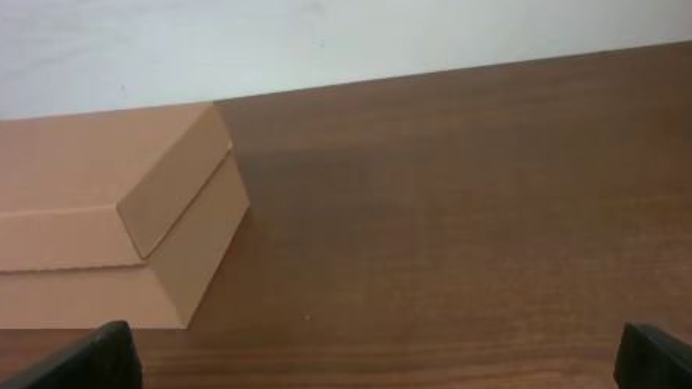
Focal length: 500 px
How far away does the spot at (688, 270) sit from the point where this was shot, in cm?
Approximately 30.0 centimeters.
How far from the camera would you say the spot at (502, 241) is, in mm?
Close to 351 millimeters.
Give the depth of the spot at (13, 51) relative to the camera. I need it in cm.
About 63.2 centimeters.
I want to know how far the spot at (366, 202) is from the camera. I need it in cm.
I'd say 41.4 centimeters.
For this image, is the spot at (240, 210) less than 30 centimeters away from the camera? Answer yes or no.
no
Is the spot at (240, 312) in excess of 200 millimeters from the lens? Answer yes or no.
yes
